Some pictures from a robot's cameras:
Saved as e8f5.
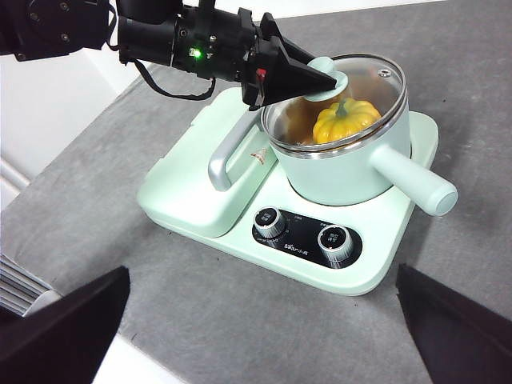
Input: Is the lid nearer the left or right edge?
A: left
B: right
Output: B
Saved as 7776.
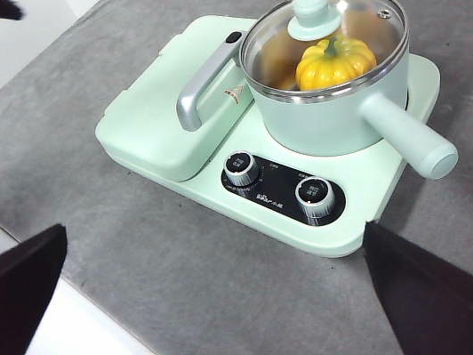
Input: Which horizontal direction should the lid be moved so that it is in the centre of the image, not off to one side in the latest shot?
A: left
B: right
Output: A
